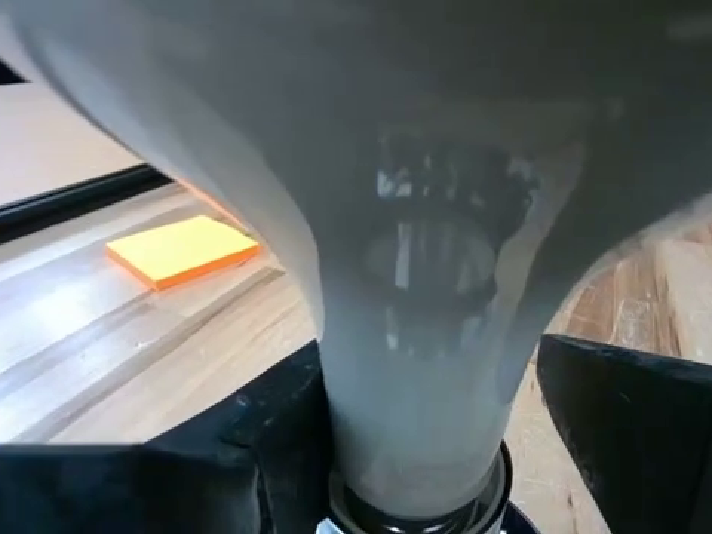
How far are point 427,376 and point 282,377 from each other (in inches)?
0.98

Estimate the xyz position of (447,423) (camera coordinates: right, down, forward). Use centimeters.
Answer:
(1.5, 2.5, 7.7)

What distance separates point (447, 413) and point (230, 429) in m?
0.033

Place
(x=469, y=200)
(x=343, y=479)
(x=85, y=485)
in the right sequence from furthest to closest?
1. (x=343, y=479)
2. (x=469, y=200)
3. (x=85, y=485)

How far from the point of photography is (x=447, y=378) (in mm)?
72

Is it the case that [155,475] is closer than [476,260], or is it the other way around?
[155,475]

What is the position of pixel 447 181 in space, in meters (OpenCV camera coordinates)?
(0.011, -0.010, 0.055)

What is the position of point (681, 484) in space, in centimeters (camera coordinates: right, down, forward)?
(4.3, 2.8, 6.0)

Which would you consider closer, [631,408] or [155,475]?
[155,475]

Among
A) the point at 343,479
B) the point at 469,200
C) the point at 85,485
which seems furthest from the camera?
the point at 343,479

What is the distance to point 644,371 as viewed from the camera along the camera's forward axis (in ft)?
0.233

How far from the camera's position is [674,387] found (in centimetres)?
6.3

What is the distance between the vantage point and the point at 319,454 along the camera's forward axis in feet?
0.277

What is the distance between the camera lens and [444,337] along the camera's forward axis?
6.8 centimetres

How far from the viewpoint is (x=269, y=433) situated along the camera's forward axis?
2.49 inches

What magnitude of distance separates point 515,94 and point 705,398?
1.79 inches

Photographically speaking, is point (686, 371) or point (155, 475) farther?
point (686, 371)

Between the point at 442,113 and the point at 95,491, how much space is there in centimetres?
4.6

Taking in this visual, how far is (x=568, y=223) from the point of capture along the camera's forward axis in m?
0.058

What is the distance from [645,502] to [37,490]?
0.075 m

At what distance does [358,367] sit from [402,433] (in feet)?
0.047

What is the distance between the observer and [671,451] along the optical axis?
61 mm

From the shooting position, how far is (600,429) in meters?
0.078
